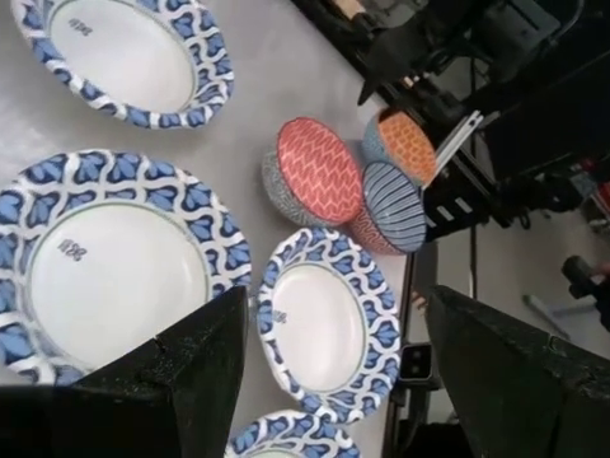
### Depth estimate for pixel (529, 280), please. In millimeters, please. Roughly is fine.
about 3073 millimeters

### Which sits closer to the camera, pixel (496, 330) or pixel (369, 279), in this frame?
pixel (496, 330)

### Is the gap between the camera and pixel (242, 143) smaller than 190 millimeters? True or false?
false

### Compare the depth of pixel (575, 195) and pixel (87, 215); which is closer to the camera?
pixel (87, 215)

